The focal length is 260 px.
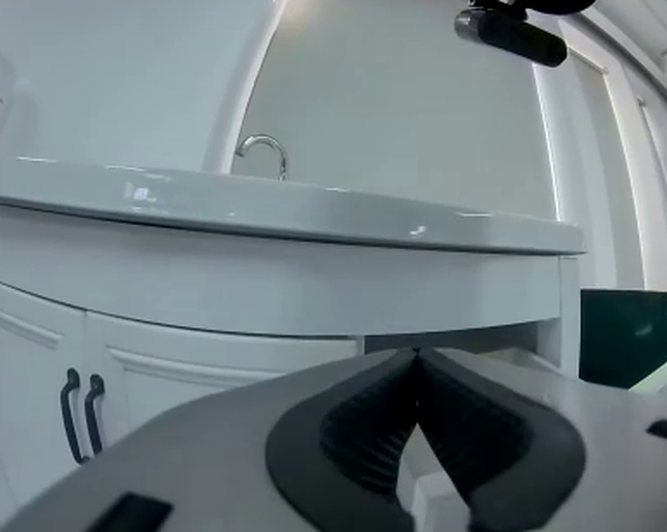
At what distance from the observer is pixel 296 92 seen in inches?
37.54

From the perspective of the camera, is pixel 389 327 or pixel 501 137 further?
pixel 501 137

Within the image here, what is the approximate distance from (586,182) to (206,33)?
1831 millimetres

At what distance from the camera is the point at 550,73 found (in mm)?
955

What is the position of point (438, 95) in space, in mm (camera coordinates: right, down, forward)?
(453, -801, 988)

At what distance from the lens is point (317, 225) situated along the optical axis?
0.24 m

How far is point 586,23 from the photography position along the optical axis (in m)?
0.87

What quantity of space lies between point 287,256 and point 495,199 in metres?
1.08

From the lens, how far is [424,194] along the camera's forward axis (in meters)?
0.96

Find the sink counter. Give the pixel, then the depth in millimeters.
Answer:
(261, 211), 239 millimeters

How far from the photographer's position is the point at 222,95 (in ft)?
2.44

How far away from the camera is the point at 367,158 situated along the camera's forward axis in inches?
37.62

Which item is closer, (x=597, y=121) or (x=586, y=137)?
(x=586, y=137)

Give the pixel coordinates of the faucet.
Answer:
[265,140]

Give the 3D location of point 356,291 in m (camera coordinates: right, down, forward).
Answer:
(0.023, 0.025, 0.265)

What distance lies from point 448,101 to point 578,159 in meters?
0.78

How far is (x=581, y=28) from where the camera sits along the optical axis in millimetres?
898

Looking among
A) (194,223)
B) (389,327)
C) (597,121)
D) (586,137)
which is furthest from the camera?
(597,121)

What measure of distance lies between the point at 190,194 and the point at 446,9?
6.013 feet
